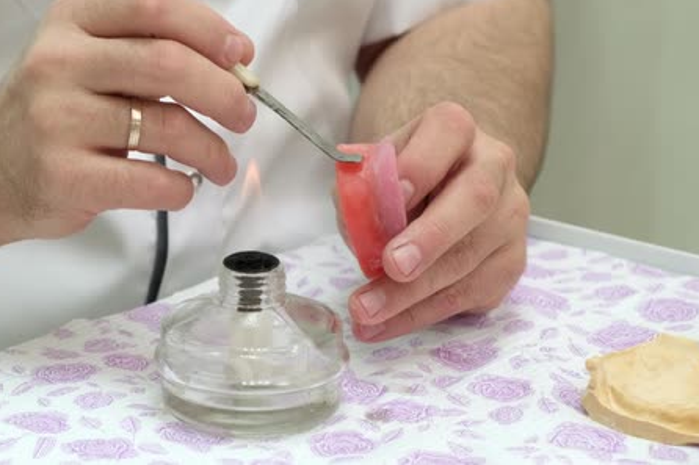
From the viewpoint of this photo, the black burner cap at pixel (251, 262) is 69.7 cm away.
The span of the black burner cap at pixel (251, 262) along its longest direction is 2.4 cm.
